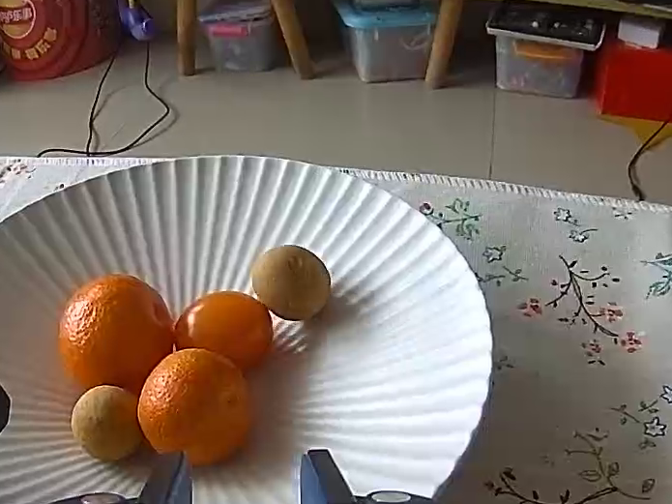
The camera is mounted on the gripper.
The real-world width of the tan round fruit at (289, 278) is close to three centimetres.
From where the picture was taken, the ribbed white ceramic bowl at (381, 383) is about twenty-three centimetres away.
